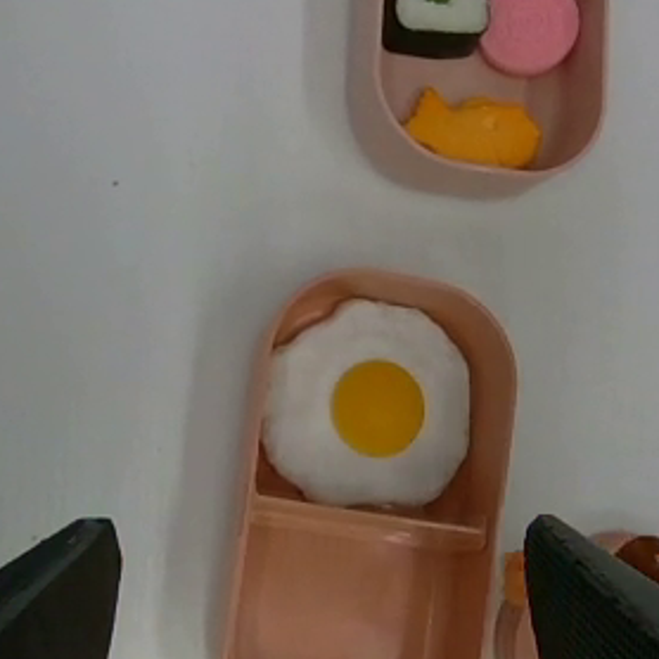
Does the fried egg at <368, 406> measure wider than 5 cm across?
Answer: Yes.
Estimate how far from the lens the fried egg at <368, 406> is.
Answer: Somewhere near 37.7 cm.
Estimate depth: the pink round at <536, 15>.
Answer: Approximately 39.6 cm.
